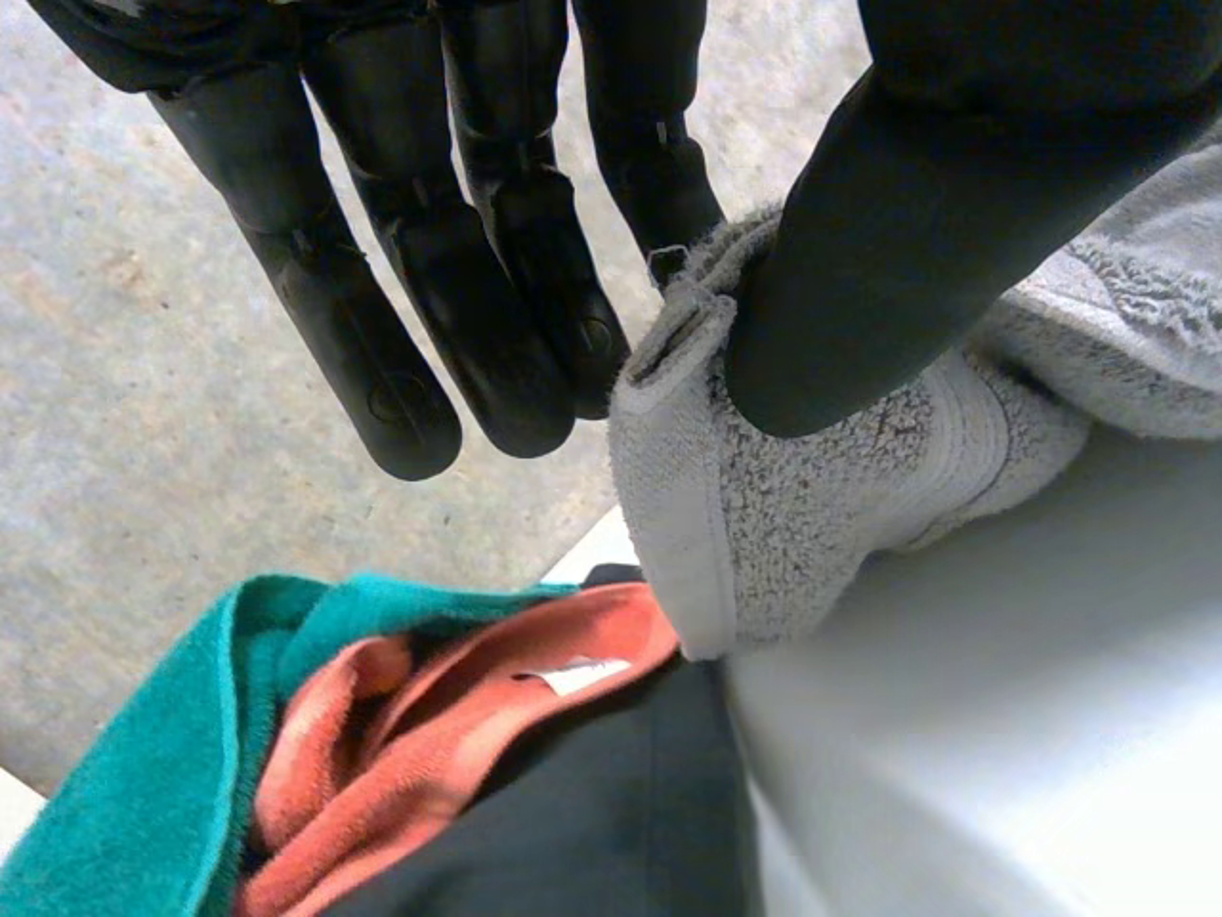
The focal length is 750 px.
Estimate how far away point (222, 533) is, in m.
0.602
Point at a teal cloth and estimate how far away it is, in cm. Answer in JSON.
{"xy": [142, 831], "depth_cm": 27.8}
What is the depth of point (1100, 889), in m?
0.196
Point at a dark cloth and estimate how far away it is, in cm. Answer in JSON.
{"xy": [608, 816], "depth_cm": 26.1}
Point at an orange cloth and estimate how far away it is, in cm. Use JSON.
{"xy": [367, 774], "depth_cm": 28.5}
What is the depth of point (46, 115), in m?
0.543
